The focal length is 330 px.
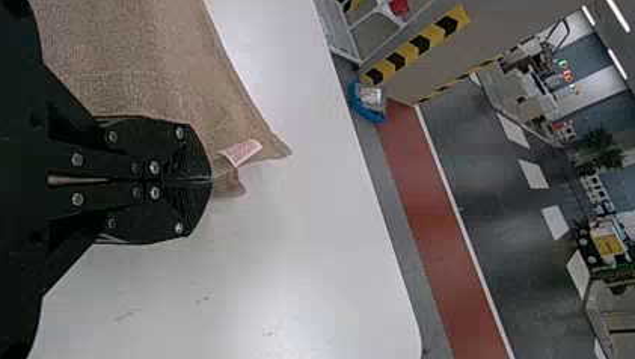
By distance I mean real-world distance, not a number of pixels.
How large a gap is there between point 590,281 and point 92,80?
27.587 ft

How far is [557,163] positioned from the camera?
9722mm

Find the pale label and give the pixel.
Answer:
(242, 151)

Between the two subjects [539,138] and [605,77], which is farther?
[605,77]

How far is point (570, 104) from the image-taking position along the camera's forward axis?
11666 millimetres

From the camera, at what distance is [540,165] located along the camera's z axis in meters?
7.402

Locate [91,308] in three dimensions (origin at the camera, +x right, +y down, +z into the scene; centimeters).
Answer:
(-13.4, 7.6, 19.4)

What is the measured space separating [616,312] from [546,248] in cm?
224.9

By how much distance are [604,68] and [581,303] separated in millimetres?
10024

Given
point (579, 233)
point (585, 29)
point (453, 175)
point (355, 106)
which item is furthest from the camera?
point (585, 29)

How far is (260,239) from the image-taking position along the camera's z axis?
0.298 meters

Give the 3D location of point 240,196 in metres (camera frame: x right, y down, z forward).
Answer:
(-0.070, 0.016, 0.300)

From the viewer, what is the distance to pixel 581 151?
11857 mm

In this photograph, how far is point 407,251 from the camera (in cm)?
205.6

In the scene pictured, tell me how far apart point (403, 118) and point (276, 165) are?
8.767ft

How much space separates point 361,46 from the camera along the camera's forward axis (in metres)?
2.411

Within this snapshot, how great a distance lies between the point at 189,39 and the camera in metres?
0.313
